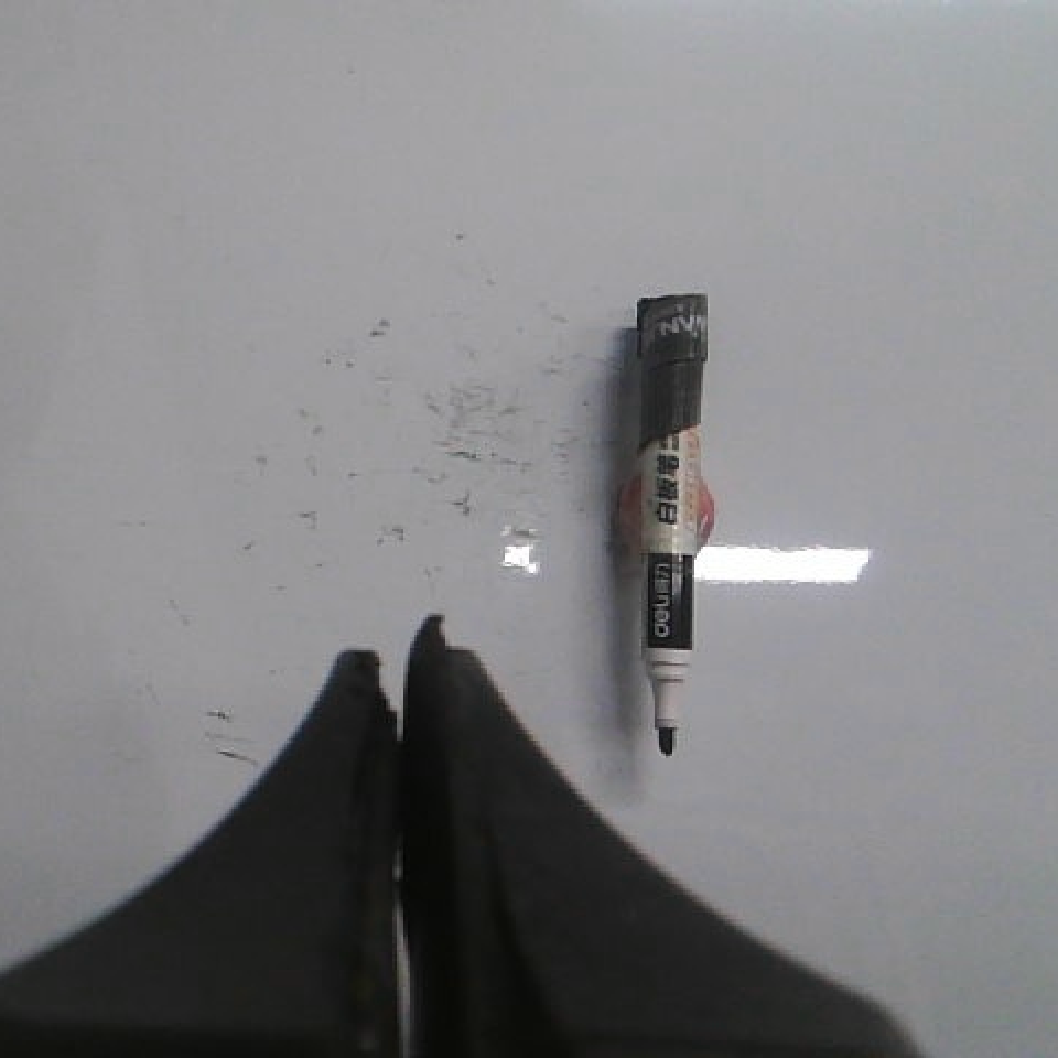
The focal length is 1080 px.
> Tell me if the marker at column 671, row 325 would slide into a 3 cm opening without touching the sides. Reply YES or NO.
YES
> What's the overall length of the marker at column 671, row 325 (cm)? A rough figure will do.
roughly 14 cm
> what depth is the marker at column 671, row 325 at
Report lengths in cm. A rough figure will do.
roughly 33 cm
